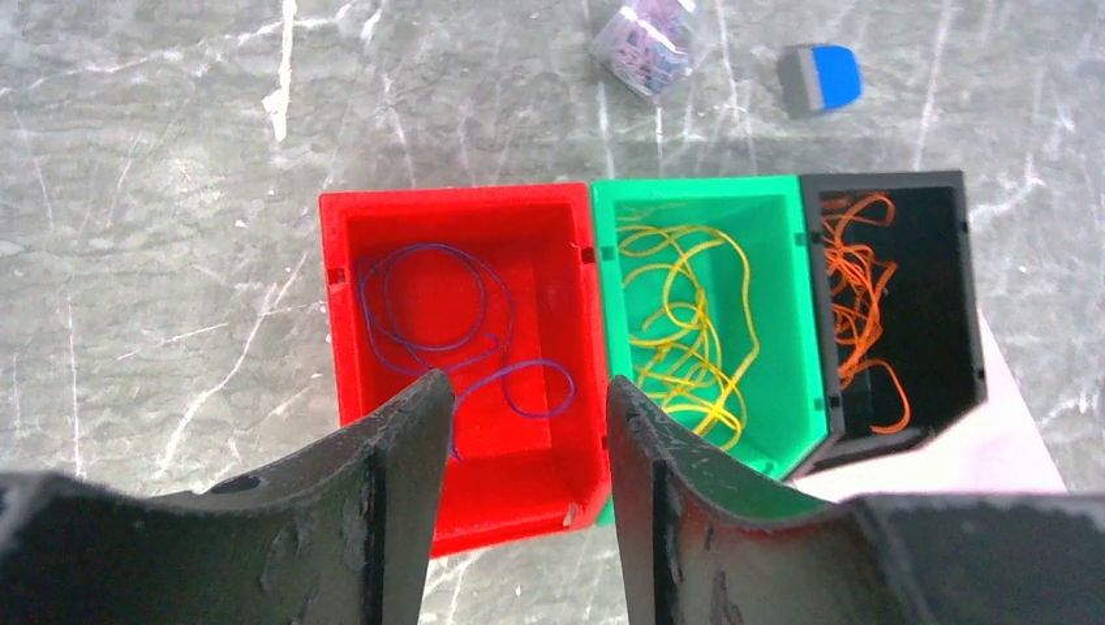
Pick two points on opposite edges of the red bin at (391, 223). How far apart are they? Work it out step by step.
Physical span ~ 17.5 cm
Edges: (452, 189), (486, 545)
Span in the image = sqrt((486 - 452)**2 + (545 - 189)**2) = 358 px
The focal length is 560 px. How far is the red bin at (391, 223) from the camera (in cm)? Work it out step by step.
Distance = focal length * physical span / span in the image = 560 * 17.5 / 358 = 27.4 cm
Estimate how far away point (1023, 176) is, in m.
0.463
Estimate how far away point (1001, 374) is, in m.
0.447
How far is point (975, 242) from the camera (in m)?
0.444
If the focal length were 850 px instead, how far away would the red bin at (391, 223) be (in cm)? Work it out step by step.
Distance = focal length * physical span / span in the image = 850 * 17.5 / 358 = 41.6 cm
